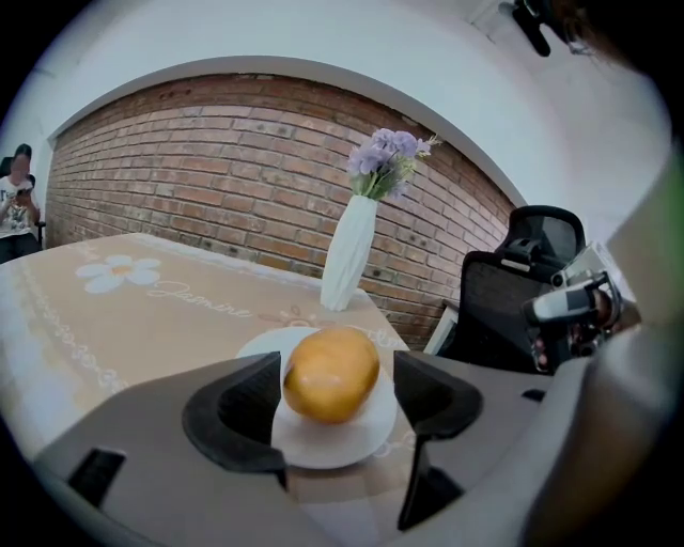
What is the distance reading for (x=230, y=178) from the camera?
468 millimetres

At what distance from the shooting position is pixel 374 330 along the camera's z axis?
0.273 metres

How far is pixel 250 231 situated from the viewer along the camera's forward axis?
0.534 m

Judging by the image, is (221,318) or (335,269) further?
(335,269)

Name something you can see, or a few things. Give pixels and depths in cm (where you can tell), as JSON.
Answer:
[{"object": "plate", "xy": [320, 450]}, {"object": "food", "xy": [331, 372], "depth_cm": 8.5}]

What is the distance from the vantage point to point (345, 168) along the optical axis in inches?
20.82

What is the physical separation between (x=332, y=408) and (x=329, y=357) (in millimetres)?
31

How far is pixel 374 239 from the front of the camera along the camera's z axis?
2.042 feet

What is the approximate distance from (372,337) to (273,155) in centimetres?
64.3

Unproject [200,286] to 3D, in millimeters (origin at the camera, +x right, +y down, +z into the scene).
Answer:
(-241, 22, 223)

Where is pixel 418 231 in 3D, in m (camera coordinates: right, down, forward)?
(0.327, -0.184, 0.644)

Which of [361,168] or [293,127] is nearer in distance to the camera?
[361,168]

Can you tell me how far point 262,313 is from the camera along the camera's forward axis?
22.2 cm

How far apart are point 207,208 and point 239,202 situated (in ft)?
0.451

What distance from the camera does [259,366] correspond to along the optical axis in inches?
2.56

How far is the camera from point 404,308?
739 mm

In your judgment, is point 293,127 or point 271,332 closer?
point 271,332

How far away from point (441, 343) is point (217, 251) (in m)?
1.125
